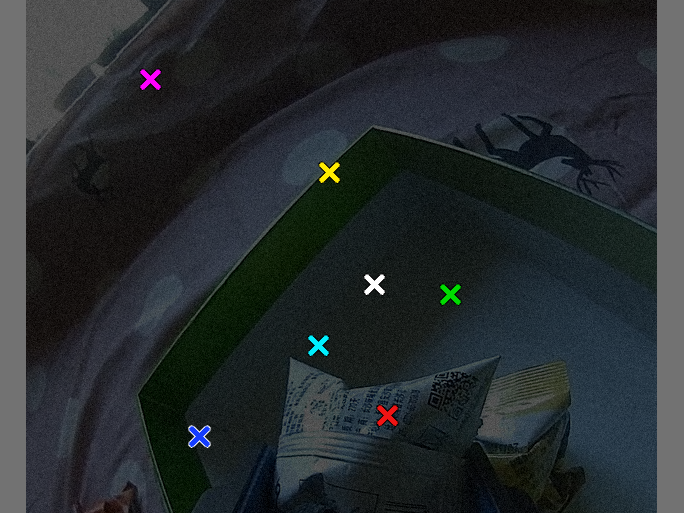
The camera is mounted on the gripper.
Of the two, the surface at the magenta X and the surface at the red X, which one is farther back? Probably the surface at the magenta X.
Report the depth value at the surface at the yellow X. The depth is 21.7 cm.
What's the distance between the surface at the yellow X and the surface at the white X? Around 7.2 cm.
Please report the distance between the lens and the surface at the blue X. I'd estimate 21.5 cm.
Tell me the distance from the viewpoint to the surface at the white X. It's 24.5 cm away.
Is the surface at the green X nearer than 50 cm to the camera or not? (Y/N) Y
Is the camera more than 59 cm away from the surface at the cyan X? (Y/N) N
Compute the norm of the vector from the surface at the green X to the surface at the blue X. 16.4 cm
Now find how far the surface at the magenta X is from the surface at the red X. ~54.9 cm
